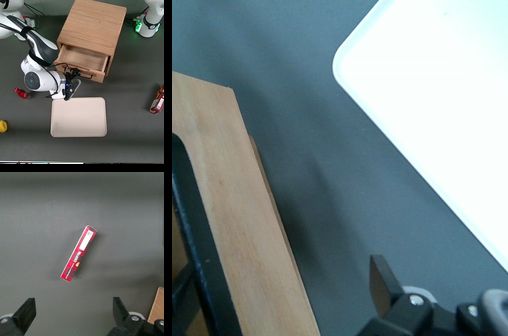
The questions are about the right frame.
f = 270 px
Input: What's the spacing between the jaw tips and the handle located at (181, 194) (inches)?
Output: 2.7
